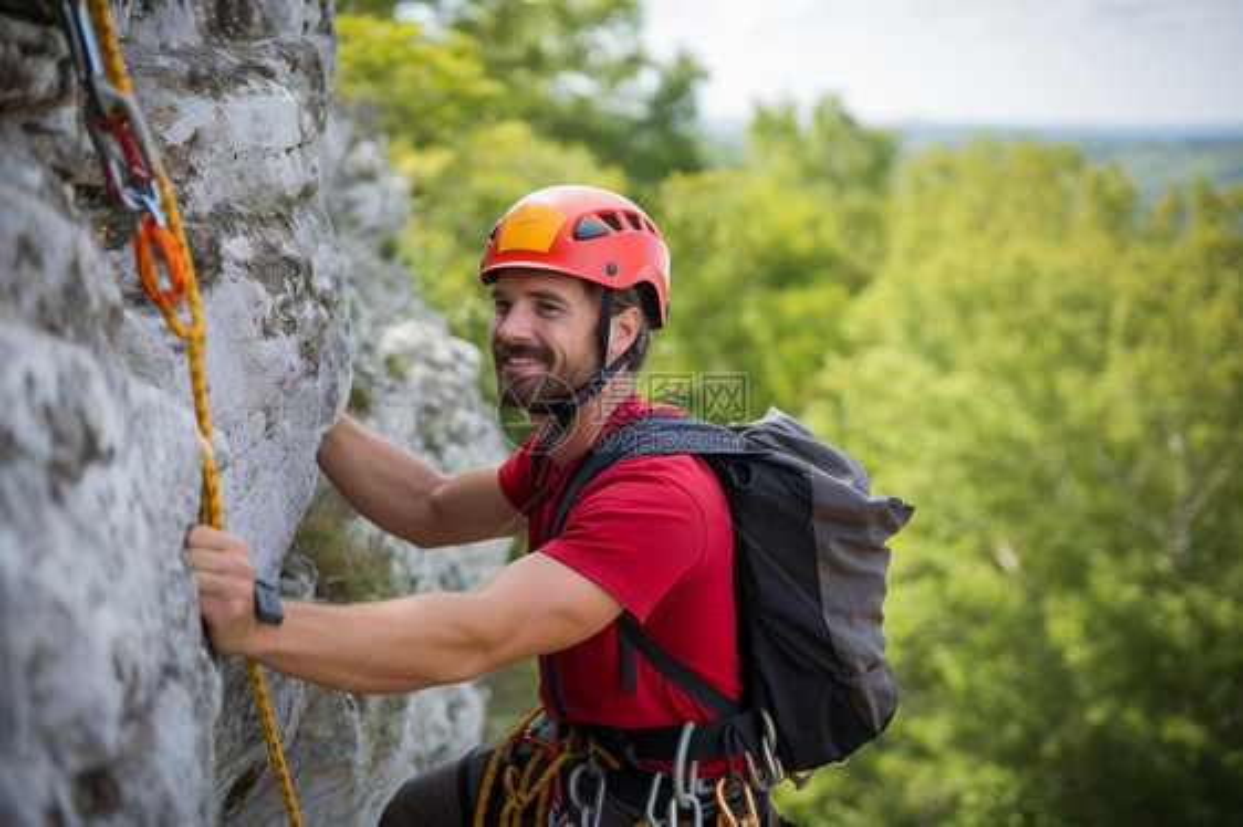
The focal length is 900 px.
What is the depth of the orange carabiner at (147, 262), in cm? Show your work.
Edges: (149, 214), (164, 308)
True size ≈ 25.6 cm
Apparent size = √((164 - 149)² + (308 - 214)²) = 95 px
Distance = focal length × true size / apparent size = 900 × 25.6 / 95 = 242.5 cm
